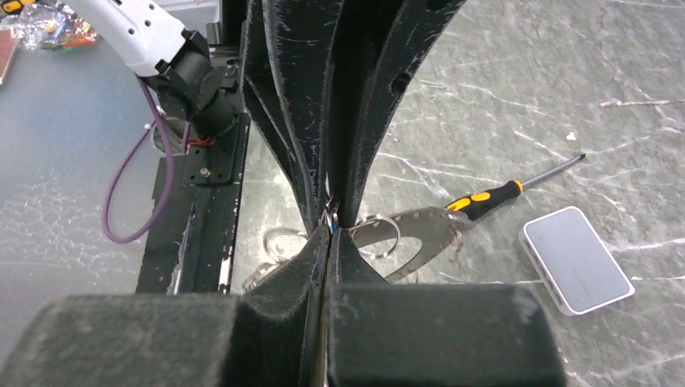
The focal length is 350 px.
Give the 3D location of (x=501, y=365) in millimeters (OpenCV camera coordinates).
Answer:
(13, 14, 29)

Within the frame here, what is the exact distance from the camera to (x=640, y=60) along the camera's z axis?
474 mm

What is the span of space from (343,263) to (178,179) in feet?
1.499

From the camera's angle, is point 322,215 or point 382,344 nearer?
point 382,344

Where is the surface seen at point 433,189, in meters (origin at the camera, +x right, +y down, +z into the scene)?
(0.114, -0.005, 0.442)

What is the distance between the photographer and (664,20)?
1.620 ft

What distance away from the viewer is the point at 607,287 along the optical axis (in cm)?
35.3

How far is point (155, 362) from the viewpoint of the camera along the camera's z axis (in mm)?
30

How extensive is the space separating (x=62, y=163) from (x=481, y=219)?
1.992ft

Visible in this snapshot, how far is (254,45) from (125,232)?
0.446m

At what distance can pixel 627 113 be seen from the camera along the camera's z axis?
0.447 m

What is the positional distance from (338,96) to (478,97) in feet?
1.363

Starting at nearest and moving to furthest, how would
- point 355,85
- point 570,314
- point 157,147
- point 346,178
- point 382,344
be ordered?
point 382,344, point 355,85, point 346,178, point 570,314, point 157,147

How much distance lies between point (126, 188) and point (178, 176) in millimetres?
79

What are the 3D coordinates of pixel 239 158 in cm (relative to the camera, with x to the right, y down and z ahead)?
(-14.4, -4.9, 49.8)

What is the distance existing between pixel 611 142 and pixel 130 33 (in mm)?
561

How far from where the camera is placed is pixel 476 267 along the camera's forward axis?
15.70 inches

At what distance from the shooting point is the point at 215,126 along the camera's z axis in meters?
0.487

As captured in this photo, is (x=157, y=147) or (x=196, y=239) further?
(x=157, y=147)

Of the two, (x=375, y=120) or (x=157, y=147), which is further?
(x=157, y=147)

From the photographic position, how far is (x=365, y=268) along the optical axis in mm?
96

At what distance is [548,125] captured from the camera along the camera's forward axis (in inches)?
17.92

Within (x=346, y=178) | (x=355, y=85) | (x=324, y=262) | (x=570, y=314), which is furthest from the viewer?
(x=570, y=314)
